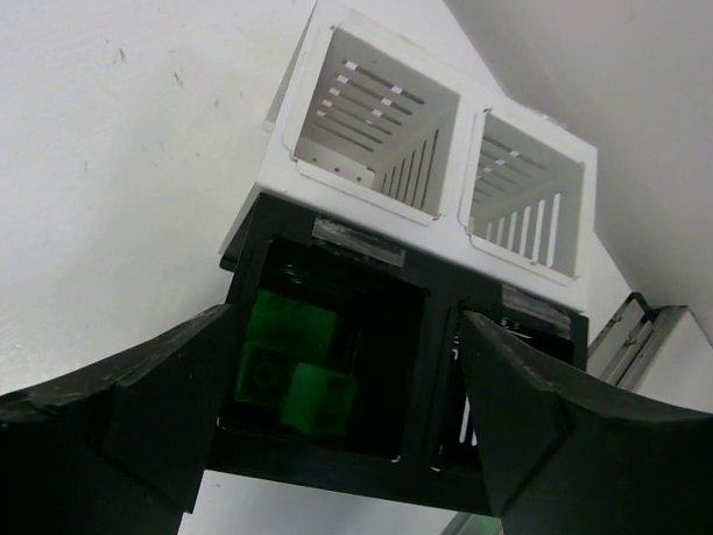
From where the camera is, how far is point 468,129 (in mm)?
237

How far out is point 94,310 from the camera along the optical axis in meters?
0.269

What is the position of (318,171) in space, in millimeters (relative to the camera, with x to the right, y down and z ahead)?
(-16, -41, 197)

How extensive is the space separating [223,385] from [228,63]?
0.272 meters

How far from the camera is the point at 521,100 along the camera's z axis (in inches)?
18.37

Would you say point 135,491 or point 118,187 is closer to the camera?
point 135,491

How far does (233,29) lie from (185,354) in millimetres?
308

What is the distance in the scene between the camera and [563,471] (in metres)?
0.071

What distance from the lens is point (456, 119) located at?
0.235 metres

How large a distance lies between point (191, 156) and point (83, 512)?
271 mm

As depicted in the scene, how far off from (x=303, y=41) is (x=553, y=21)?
12.55 inches

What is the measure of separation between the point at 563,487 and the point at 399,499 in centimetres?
12.8

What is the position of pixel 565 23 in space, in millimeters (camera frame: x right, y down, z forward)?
(191, -223, 412)

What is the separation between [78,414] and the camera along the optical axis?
6.9 centimetres

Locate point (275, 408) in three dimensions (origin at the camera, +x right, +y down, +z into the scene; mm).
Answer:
(-45, 78, 252)

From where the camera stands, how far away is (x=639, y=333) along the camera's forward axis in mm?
476

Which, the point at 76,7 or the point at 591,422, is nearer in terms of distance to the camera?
the point at 591,422

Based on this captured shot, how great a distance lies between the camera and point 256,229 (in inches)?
7.22

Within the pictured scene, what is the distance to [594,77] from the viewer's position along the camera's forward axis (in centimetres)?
41.9

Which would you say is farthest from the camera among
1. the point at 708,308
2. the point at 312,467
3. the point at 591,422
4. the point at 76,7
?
the point at 708,308

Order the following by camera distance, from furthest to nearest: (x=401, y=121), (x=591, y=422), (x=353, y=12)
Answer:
(x=401, y=121) → (x=353, y=12) → (x=591, y=422)

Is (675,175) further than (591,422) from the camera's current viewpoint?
Yes
